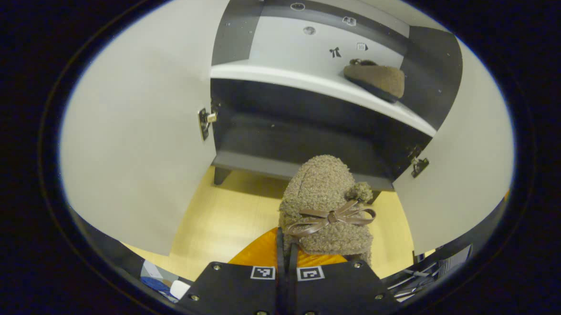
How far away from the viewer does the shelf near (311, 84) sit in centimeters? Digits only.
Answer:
18.3
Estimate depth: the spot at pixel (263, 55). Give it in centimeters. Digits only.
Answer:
32.9
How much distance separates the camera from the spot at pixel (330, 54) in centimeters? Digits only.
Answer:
31.9
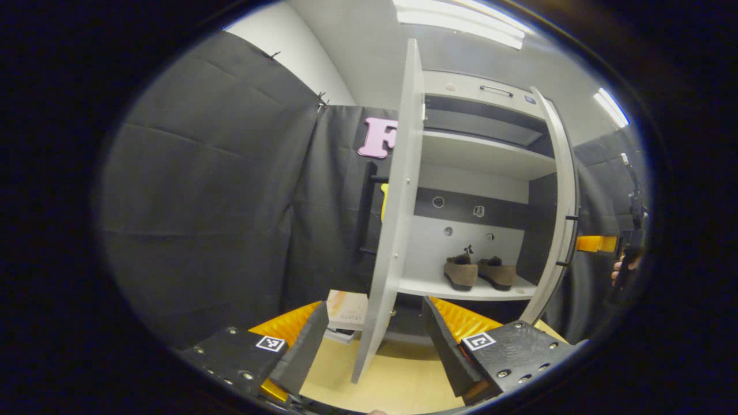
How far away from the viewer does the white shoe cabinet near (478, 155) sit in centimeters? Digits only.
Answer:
48.6
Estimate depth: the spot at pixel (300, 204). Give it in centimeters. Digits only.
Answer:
111.9
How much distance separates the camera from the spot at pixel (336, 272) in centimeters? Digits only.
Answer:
103.8
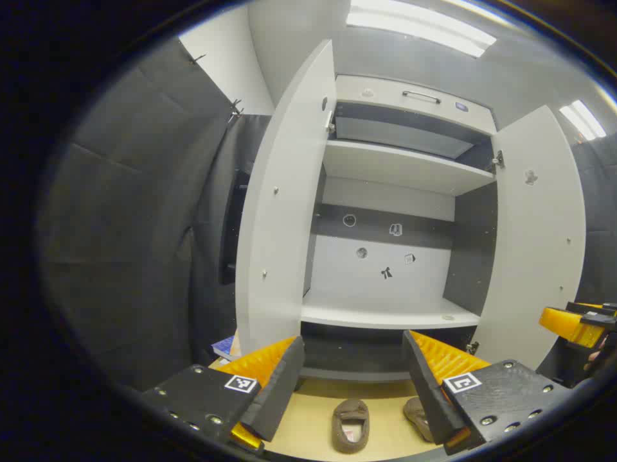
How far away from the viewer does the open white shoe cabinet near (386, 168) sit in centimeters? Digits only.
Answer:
54.9
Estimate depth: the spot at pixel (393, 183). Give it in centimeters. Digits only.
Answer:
64.9
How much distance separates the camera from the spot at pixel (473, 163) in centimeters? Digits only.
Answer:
51.0
